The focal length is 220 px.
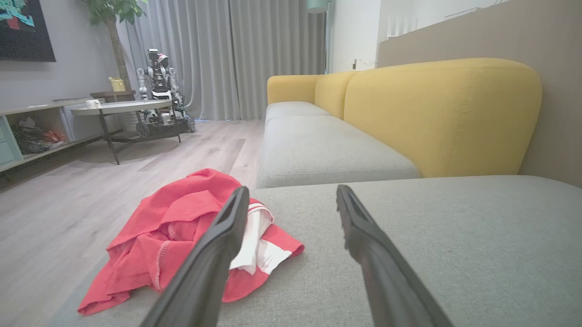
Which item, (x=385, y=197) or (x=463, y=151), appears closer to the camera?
(x=385, y=197)

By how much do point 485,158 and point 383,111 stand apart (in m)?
0.470

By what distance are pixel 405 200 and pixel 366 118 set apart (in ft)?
2.923

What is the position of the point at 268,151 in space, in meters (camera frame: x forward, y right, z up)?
(0.923, -0.086, 0.024)

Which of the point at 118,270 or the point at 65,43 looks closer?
the point at 118,270

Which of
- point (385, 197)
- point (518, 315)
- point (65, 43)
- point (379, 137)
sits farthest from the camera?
point (65, 43)

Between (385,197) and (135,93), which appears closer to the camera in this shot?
(385,197)

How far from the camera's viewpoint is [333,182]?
71.3 centimetres

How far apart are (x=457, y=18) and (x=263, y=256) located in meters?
1.286

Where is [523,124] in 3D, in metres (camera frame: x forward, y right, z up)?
(0.637, 0.712, 0.098)

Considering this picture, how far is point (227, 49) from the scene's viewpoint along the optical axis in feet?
10.649

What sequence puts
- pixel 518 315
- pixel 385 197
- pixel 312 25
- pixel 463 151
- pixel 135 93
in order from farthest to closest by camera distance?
1. pixel 312 25
2. pixel 135 93
3. pixel 463 151
4. pixel 385 197
5. pixel 518 315

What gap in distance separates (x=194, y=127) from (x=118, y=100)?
82.4cm

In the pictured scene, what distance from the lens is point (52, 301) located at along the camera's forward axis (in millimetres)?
660

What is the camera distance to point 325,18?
319.5 centimetres

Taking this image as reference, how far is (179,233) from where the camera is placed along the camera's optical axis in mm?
277

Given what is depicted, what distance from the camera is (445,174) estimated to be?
2.338ft

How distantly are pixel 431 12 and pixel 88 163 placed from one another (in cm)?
288.6

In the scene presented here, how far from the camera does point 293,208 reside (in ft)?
1.459

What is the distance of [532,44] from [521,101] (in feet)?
0.740

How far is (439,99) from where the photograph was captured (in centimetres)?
70.2

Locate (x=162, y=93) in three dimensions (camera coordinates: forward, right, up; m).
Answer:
(2.438, -1.412, 0.707)

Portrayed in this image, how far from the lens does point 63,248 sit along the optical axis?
88.7cm
